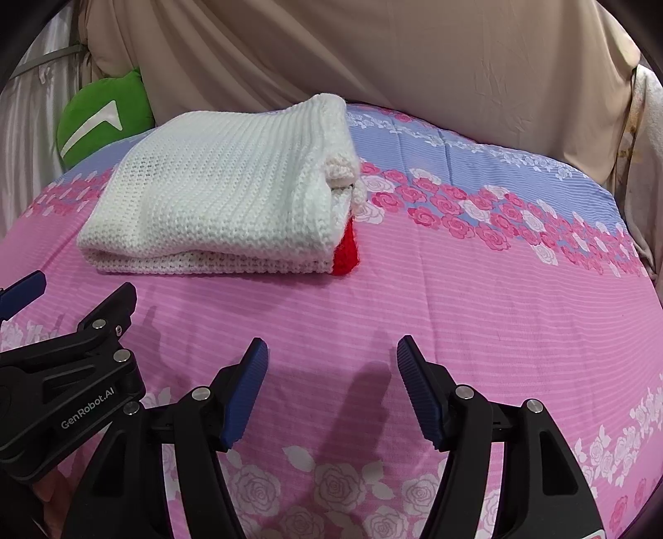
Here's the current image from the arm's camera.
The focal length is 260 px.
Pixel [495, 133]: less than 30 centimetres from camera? no
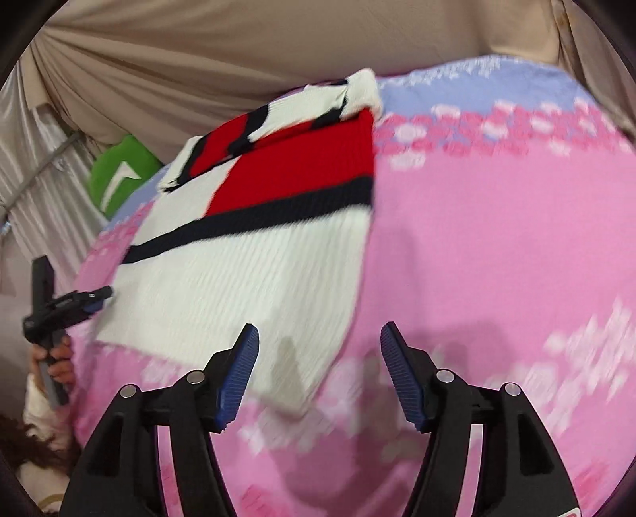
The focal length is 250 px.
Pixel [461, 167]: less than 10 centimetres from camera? no
